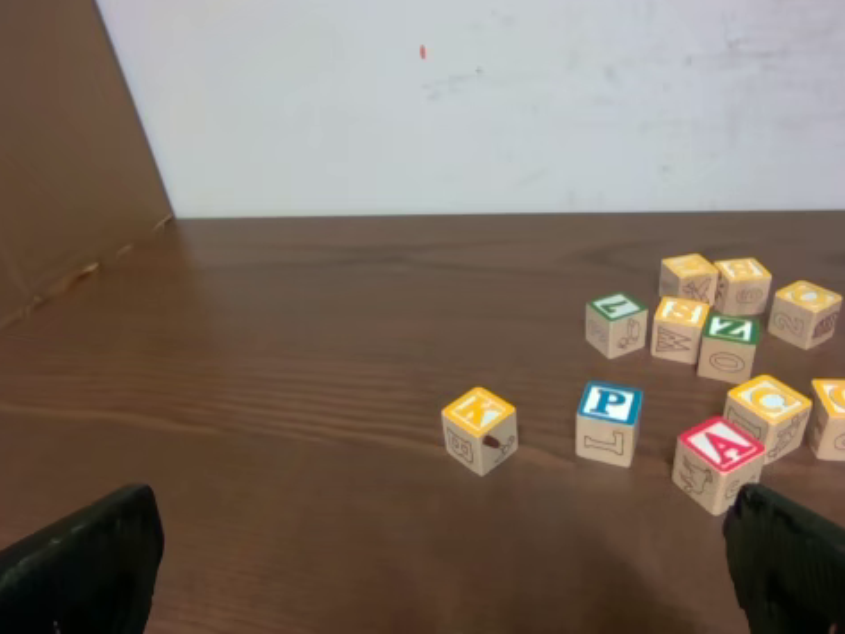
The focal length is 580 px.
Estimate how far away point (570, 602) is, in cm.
24.9
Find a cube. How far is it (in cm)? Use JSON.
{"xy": [765, 408], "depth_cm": 29.2}
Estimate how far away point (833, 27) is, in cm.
47.3
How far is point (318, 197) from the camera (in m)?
0.669
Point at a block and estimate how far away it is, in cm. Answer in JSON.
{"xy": [717, 463], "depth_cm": 26.6}
